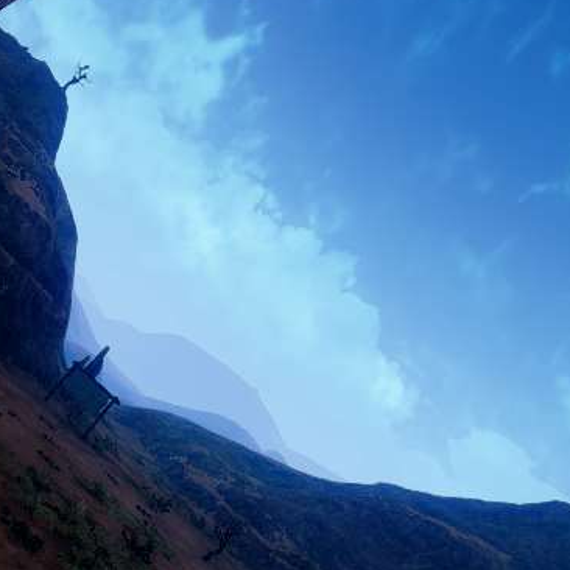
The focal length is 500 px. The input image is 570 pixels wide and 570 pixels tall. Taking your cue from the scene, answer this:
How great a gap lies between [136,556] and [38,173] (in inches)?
1276

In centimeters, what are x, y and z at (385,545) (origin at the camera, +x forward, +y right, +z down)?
(3879, 653, 1733)

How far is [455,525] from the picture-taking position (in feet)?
164

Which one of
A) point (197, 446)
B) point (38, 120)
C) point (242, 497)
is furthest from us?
point (197, 446)

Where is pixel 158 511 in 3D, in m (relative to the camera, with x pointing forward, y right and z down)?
(22.60, -5.55, 9.34)

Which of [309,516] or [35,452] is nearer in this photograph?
[35,452]

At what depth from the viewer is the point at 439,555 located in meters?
37.5

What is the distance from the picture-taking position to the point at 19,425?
45.9 ft

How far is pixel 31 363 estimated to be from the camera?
27.3 m

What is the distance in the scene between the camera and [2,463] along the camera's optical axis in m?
10.0

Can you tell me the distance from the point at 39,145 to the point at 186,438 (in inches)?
1360

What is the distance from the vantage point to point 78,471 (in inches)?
621

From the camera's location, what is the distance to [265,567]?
3101cm

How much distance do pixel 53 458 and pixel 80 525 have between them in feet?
14.0

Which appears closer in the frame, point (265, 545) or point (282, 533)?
point (265, 545)

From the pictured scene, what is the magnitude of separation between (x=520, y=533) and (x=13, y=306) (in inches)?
1796

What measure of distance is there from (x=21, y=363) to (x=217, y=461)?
30834 millimetres

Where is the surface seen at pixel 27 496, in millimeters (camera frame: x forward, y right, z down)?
(9291, -4697, 3711)

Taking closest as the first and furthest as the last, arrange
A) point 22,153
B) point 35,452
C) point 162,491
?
point 35,452 < point 162,491 < point 22,153

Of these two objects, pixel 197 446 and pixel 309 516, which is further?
pixel 197 446

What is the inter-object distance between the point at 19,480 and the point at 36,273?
838 inches

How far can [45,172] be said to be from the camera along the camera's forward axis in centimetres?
3773

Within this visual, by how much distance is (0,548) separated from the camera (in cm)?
711
